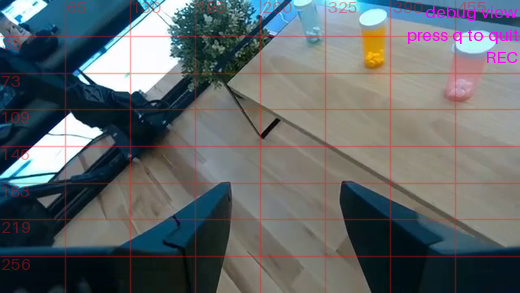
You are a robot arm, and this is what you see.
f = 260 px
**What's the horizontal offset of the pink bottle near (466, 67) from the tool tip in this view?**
Right: 6.2 inches.

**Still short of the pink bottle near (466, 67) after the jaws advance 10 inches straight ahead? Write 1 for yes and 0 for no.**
0

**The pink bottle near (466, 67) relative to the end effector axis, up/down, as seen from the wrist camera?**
Up: 1.6 inches.

